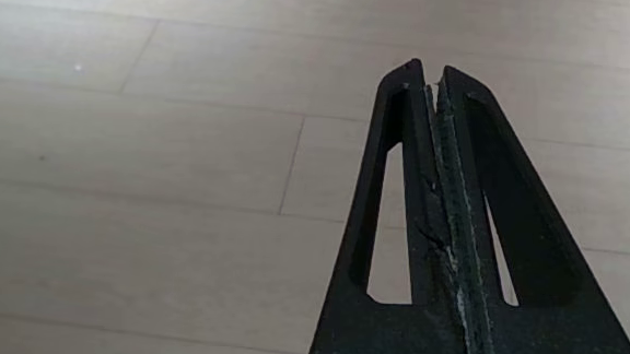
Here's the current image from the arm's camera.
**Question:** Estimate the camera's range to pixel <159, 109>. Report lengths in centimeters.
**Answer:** Approximately 111.1cm

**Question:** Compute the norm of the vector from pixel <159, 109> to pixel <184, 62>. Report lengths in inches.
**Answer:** Approximately 4.5in

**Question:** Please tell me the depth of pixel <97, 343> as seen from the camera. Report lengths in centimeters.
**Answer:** Approximately 86.0cm

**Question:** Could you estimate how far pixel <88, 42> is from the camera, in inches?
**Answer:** Approximately 48.1in

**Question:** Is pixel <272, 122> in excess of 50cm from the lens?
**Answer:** Yes

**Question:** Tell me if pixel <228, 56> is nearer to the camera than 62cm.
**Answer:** No

